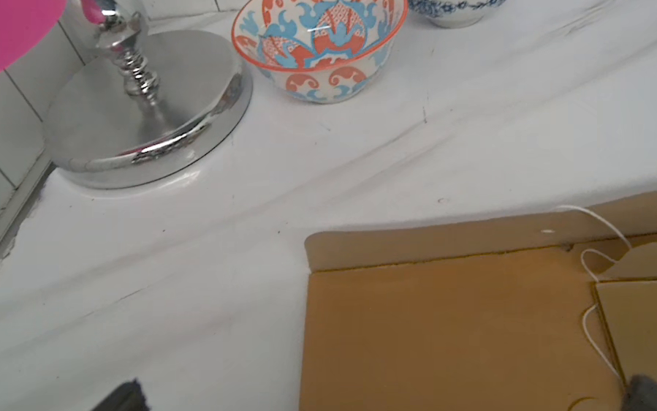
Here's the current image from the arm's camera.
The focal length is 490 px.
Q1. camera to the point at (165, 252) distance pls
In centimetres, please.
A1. 29.7 cm.

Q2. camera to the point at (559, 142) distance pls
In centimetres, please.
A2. 28.9 cm.

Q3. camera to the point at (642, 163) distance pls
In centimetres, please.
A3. 27.0 cm.

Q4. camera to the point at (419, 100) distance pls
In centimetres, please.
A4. 33.0 cm.

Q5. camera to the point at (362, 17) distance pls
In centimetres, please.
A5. 37.3 cm.

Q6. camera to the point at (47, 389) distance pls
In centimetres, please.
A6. 26.6 cm.

